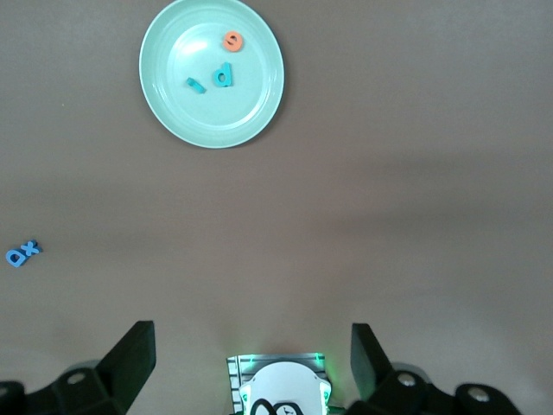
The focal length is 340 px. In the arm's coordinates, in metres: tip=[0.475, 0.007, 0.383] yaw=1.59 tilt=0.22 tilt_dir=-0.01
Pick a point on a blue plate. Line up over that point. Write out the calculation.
Blue plate: pixel (185, 55)
Going straight down, the gripper lands at: (270, 165)
Gap right in the image ≈ -0.117 m
Gap up in the image ≈ 0.160 m
Image right, in the arm's axes = (cos(yaw), sin(yaw)) = (cos(1.59), sin(1.59)) = (-0.019, 1.000)
Image up, in the arm's axes = (-sin(yaw), cos(yaw)) = (-1.000, -0.019)
Move = gap right * image right + gap up * image up = -0.117 * (-0.019, 1.000) + 0.160 * (-1.000, -0.019) = (-0.158, -0.120) m
Goal = tip + move = (0.475, 0.007) + (-0.158, -0.120) = (0.317, -0.113) m
Distance to move = sqrt((-0.158)^2 + (-0.120)^2) = 0.198 m
Lined up before moving (within 0.02 m)? 0.198 >= 0.02, so no
